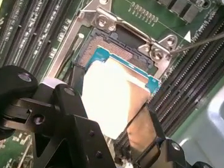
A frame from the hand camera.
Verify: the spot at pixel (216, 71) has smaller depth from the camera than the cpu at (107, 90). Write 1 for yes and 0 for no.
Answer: 0
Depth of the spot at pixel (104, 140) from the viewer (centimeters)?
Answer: 8.7 centimeters
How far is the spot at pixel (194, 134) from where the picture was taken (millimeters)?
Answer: 205 millimeters
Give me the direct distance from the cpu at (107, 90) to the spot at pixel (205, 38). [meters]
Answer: 0.087 meters
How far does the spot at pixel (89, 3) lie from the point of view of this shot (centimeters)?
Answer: 15.9 centimeters
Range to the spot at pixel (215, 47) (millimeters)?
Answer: 183 millimeters
